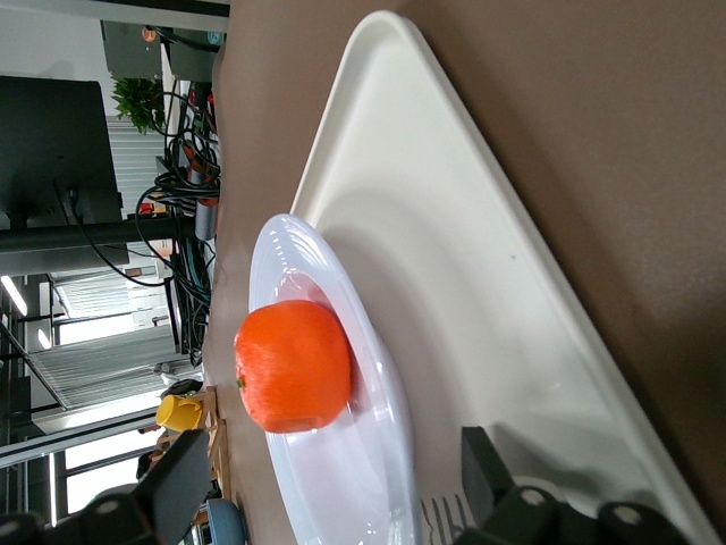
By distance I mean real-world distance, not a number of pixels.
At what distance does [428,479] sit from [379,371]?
0.070 m

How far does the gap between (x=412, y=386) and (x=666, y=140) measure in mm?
138

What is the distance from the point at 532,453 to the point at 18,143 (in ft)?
2.593

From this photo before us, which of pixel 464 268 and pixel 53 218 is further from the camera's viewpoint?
pixel 53 218

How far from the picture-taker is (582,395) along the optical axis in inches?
4.58

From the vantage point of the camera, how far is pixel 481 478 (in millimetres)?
122

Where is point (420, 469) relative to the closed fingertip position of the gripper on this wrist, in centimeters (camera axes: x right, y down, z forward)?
(3.6, 3.1, 3.9)

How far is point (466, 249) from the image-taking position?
151 mm

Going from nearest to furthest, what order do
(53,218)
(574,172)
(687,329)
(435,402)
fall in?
1. (687,329)
2. (574,172)
3. (435,402)
4. (53,218)

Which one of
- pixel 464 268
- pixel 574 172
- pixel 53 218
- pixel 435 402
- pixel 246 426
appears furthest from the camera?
pixel 53 218

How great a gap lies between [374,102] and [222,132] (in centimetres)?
36.6

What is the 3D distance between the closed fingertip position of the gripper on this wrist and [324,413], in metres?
0.067

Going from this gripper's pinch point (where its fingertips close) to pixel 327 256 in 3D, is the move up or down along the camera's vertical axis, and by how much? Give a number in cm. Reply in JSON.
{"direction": "up", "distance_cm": 6.8}

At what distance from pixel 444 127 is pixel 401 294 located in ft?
0.248

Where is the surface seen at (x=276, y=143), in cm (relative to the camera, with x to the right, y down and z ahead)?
(-7.0, -10.2, 34.4)

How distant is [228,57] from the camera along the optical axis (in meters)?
0.439

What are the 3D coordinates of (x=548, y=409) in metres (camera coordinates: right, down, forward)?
(0.054, 0.040, 0.129)

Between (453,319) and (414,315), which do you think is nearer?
(453,319)

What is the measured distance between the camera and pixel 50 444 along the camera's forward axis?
108.7cm

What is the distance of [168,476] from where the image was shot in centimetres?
11.8

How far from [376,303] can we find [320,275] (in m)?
0.032

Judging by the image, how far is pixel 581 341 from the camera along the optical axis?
112 mm

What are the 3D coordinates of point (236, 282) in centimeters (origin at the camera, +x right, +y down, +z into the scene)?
(-16.8, 1.0, 57.1)

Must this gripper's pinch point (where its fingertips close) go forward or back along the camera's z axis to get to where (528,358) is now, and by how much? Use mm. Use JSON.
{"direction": "back", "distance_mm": 31}

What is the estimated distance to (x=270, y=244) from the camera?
25.8 centimetres

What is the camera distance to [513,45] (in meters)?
0.129

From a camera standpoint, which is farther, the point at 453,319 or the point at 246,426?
the point at 246,426
